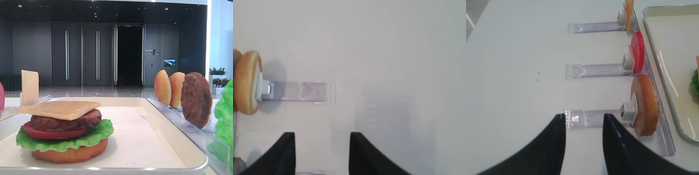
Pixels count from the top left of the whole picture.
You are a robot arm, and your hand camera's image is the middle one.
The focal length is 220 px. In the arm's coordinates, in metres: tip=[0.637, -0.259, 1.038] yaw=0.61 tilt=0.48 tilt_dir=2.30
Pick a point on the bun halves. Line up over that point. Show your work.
Bun halves: pixel (235, 81)
Spot straight below the gripper: (330, 130)
Gap right in the image ≈ -0.122 m
Gap up in the image ≈ 0.066 m
Image right, in the arm's axes = (cos(yaw), sin(yaw)) = (cos(0.61), sin(0.61)) = (0.820, 0.573)
Image up, in the arm's axes = (-sin(yaw), cos(yaw)) = (-0.573, 0.820)
Move = gap right × image right + gap up × image up = -0.122 × (0.820, 0.573) + 0.066 × (-0.573, 0.820) = (-0.138, -0.016) m
Goal = tip + move = (0.637, -0.259) + (-0.138, -0.016) = (0.499, -0.275) m
Distance to move = √((-0.138)² + (-0.016)²) = 0.139 m
Lined up to begin with (within 0.02 m)? 0.139 ≥ 0.02, so no
